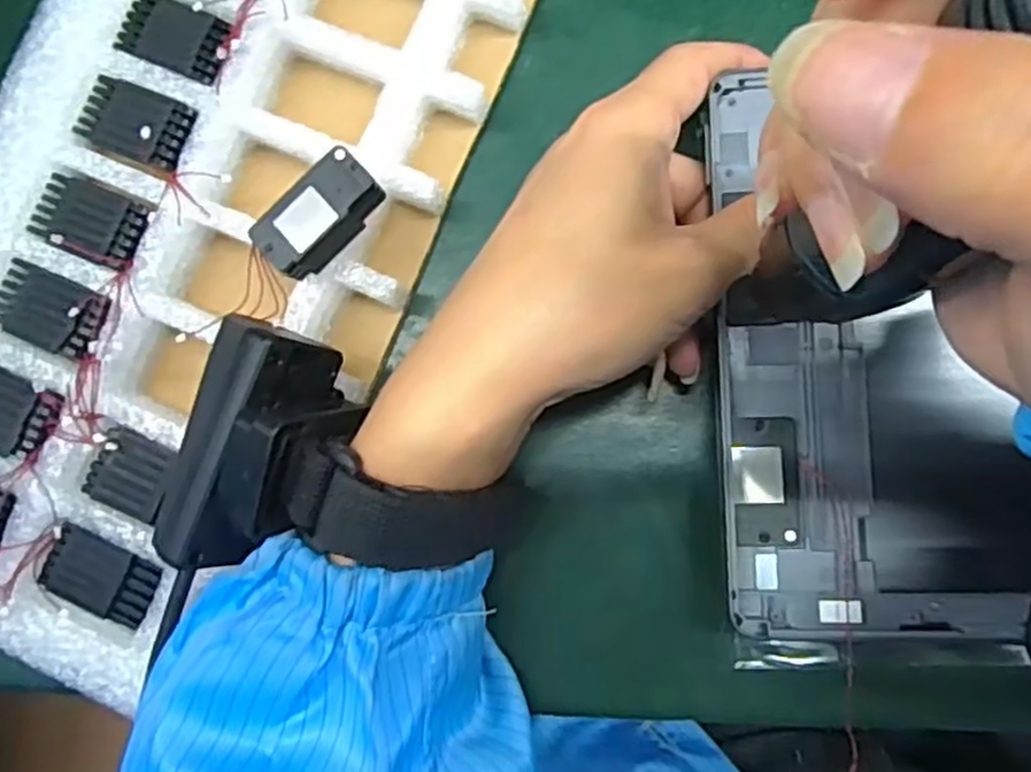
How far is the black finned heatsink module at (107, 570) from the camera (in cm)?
24.9
